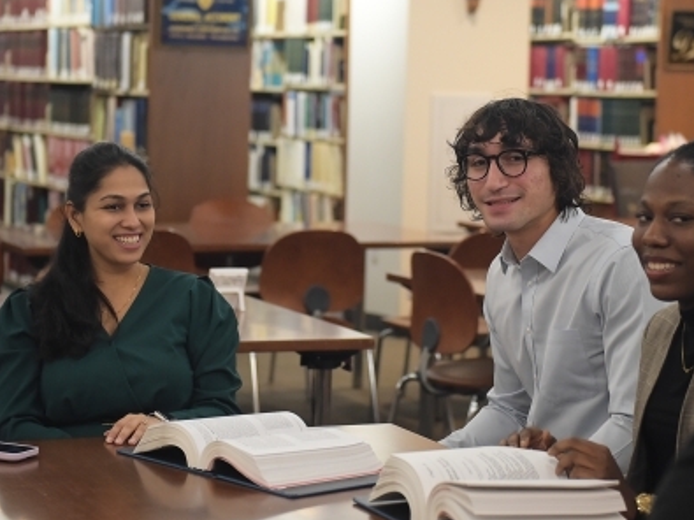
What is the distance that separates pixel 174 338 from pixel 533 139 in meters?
0.85

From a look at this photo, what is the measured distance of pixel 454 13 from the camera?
867 centimetres

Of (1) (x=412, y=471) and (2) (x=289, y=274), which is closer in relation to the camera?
(1) (x=412, y=471)

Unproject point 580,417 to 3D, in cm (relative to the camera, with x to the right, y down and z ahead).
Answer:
(42, 28, 272)

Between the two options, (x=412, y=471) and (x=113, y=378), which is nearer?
(x=412, y=471)

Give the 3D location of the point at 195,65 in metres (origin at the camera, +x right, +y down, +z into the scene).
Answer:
(-0.81, -1.05, 8.19)

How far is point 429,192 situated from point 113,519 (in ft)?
21.9

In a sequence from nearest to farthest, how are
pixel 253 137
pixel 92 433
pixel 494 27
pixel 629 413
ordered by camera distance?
pixel 629 413, pixel 92 433, pixel 494 27, pixel 253 137

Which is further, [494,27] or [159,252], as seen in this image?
[494,27]

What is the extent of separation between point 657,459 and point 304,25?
774 centimetres

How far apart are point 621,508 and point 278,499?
0.54 meters

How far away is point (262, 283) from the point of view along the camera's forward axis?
19.5 feet

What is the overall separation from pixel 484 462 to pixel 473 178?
0.81 metres

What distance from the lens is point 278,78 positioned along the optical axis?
33.1 feet

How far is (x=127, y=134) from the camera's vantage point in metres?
8.30

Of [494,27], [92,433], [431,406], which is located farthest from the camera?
[494,27]

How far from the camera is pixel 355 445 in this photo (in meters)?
2.45

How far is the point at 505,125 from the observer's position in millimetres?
2798

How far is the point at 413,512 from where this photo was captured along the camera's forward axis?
2091mm

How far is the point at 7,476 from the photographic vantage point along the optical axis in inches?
96.3

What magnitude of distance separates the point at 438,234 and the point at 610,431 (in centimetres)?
462

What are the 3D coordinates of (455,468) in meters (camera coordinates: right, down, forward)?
(0.15, 0.29, 2.10)

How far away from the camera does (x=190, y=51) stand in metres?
8.17
